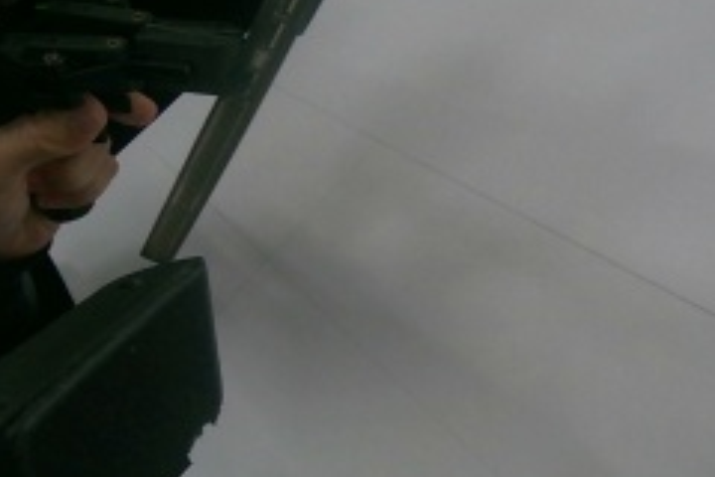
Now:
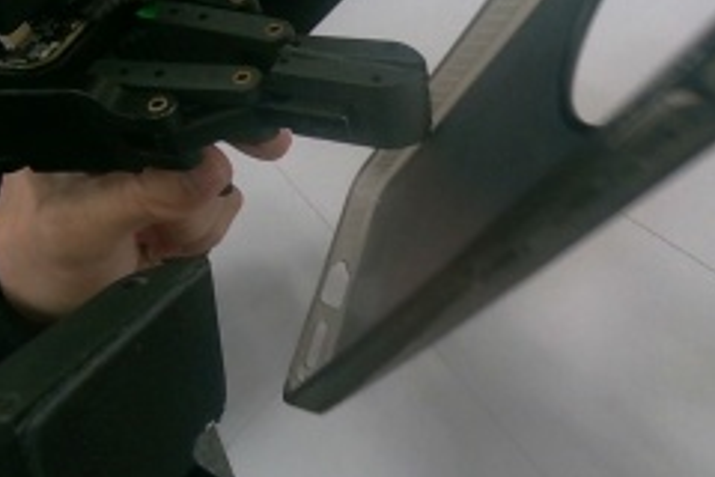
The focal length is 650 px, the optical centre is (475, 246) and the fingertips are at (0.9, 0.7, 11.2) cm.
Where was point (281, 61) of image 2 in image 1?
[142, 33]
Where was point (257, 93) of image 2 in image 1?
[125, 54]
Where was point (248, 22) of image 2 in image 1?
[119, 12]
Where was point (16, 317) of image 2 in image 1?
out of view
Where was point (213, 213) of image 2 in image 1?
[93, 166]
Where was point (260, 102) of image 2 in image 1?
[127, 60]
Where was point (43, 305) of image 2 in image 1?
out of view
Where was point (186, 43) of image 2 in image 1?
[72, 23]
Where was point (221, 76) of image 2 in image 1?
[98, 42]
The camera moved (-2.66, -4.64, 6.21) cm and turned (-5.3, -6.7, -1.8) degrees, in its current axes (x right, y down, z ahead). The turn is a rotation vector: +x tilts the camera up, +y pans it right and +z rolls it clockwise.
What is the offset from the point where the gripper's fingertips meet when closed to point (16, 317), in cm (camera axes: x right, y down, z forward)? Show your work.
Match in image 1: out of view, so can't triangulate
Depth ≈ 22.5 cm
Right of the camera ≈ -16.1 cm
Down from the camera ≈ 2.5 cm
Offset = (right, down, depth) − fingertips = (-16.1, 2.5, 22.5) − (0.9, 0.7, 11.2) = (-17.0, 1.8, 11.3) cm
Between the fingers? no
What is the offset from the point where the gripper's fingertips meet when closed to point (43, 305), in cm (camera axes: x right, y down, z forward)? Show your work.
Match in image 1: out of view, so can't triangulate
Depth ≈ 22.1 cm
Right of the camera = (x − centre x) × depth / focal length = (43 − 475) × 22.1 / 650 = -14.7 cm
Down from the camera = (y − centre y) × depth / focal length = (305 − 246) × 22.1 / 650 = 2.0 cm
Offset = (right, down, depth) − fingertips = (-14.7, 2.0, 22.1) − (0.9, 0.7, 11.2) = (-15.6, 1.3, 10.9) cm
Between the fingers? no
